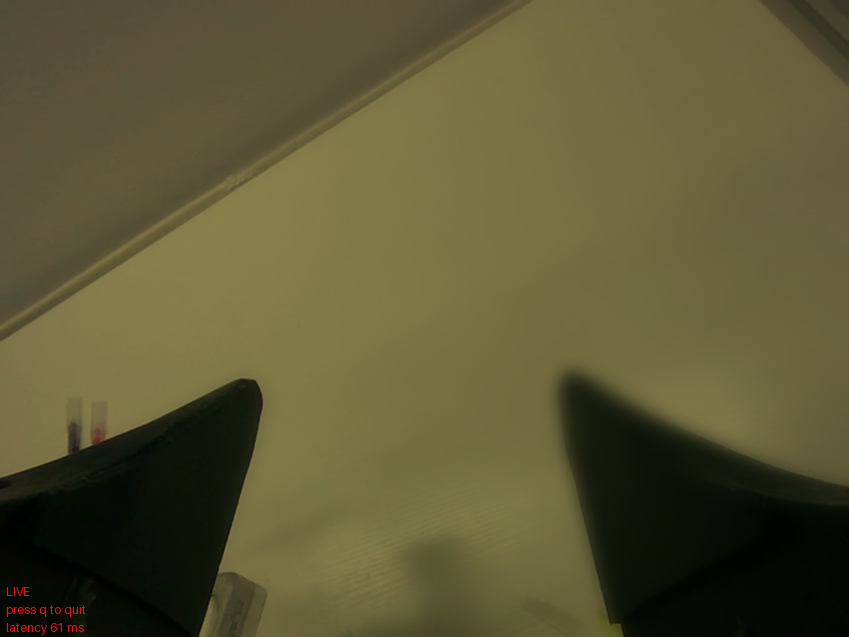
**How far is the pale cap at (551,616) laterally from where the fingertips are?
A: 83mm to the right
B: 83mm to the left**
A: 83mm to the right

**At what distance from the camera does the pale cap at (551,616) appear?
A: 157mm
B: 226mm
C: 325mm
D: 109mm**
C: 325mm

